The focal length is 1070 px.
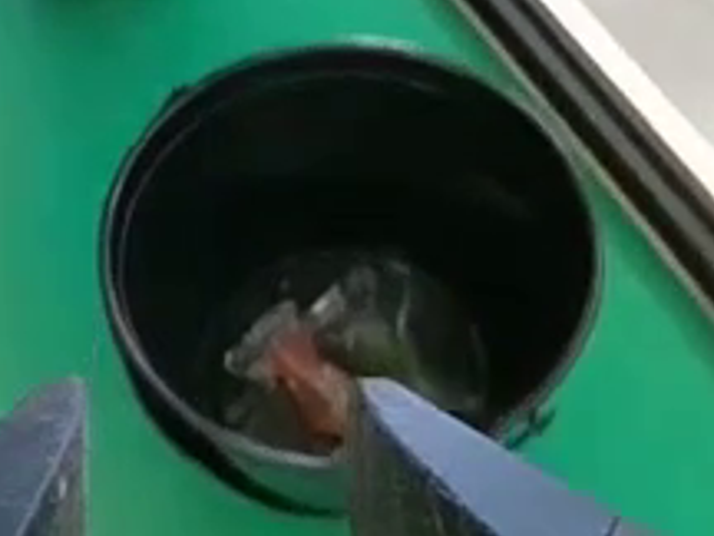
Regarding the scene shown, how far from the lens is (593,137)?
0.47m

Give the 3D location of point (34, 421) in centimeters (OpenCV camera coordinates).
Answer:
(-2.8, 1.3, 9.0)

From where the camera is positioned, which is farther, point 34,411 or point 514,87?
point 514,87

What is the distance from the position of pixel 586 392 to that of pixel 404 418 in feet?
1.12

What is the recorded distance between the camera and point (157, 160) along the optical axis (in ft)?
1.14

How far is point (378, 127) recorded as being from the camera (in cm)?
38.6

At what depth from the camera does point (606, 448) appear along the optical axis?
1.373ft

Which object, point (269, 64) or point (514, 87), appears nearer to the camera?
point (269, 64)

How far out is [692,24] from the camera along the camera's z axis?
5.061 ft

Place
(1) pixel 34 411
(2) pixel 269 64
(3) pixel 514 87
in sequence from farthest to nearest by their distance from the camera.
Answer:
(3) pixel 514 87, (2) pixel 269 64, (1) pixel 34 411

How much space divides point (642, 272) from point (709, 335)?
3.3 cm

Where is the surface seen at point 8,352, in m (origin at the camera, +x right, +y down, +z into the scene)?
(-0.144, 0.035, 0.429)

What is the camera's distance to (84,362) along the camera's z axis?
0.43 meters

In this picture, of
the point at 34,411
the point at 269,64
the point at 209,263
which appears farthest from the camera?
the point at 209,263

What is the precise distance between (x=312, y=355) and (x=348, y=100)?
9.8 centimetres

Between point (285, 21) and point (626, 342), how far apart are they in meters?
0.21

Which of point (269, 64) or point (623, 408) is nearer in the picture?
point (269, 64)

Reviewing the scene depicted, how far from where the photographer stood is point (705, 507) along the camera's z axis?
0.41m

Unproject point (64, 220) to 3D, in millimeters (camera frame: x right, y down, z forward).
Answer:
(-128, -21, 459)

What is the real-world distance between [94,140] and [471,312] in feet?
0.60

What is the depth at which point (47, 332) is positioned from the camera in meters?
0.43

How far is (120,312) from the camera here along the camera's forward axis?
31.3 cm

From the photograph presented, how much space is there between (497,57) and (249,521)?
23.4cm
